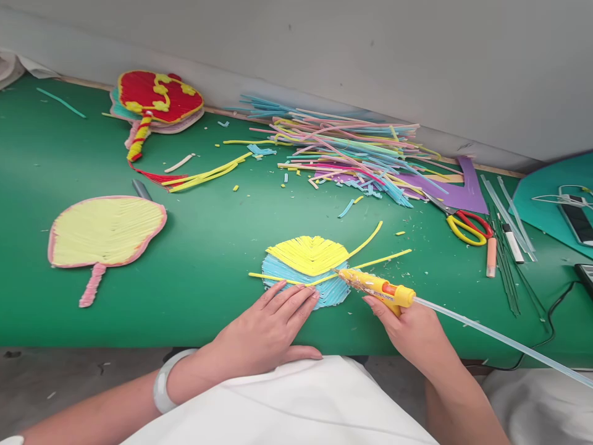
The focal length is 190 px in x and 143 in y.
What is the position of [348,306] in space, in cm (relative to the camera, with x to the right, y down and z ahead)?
(8.2, 17.3, 29.3)

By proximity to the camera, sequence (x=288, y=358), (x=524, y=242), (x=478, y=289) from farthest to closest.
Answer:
(x=524, y=242) > (x=478, y=289) > (x=288, y=358)

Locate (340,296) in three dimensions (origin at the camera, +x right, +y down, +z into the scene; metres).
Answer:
(0.069, 0.154, 0.296)

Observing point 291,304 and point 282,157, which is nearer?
point 291,304

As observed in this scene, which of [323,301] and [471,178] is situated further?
[471,178]

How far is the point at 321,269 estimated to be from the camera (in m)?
0.310

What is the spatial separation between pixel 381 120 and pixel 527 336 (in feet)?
2.135

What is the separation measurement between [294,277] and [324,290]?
0.055 meters

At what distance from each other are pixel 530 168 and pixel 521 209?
10.38 inches

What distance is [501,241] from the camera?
41.4 centimetres

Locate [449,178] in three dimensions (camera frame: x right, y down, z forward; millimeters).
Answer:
(405, -152, 488)

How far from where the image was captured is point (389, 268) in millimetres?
338

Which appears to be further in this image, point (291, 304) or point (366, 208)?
point (366, 208)

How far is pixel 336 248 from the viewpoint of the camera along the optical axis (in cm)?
33.2

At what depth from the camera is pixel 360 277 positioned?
258mm

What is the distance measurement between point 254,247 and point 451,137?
0.653m

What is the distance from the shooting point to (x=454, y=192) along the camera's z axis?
468 mm

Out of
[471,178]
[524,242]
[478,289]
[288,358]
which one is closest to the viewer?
[288,358]

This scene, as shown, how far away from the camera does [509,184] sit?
0.522 meters

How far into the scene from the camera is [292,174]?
415 mm

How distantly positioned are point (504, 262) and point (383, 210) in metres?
0.306

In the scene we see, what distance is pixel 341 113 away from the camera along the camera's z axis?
0.454m

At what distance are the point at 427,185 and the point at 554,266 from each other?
38.2 centimetres
